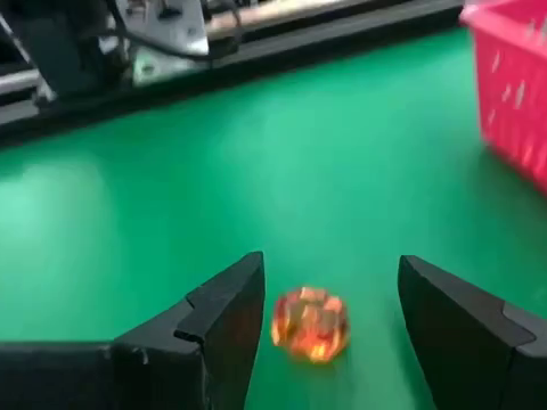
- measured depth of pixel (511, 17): 0.137 m
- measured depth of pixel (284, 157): 0.188 m
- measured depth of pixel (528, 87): 0.121 m
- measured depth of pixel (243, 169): 0.187 m
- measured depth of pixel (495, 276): 0.117 m
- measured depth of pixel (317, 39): 0.246 m
